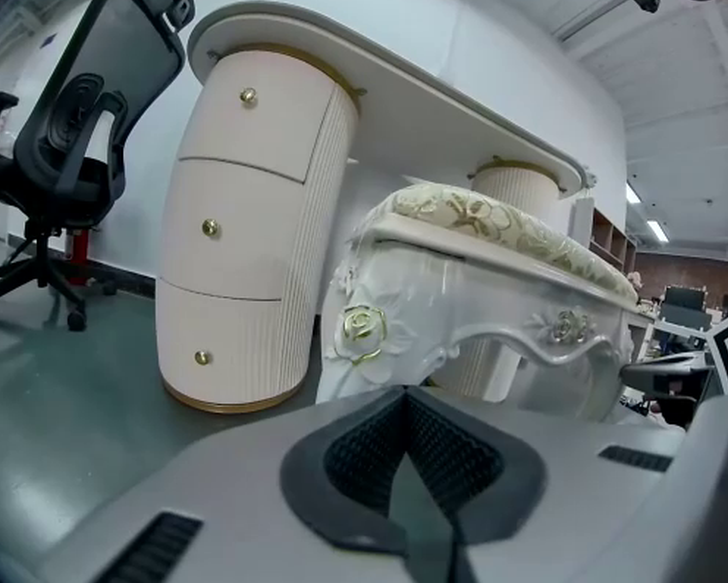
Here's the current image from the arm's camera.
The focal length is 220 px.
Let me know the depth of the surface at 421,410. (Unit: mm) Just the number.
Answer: 90
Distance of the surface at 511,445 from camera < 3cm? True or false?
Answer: false
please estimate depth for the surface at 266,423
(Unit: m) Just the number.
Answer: 0.081
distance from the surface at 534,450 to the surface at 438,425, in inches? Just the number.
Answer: 1.5
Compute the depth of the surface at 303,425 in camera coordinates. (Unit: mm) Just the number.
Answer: 80
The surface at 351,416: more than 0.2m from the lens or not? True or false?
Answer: false
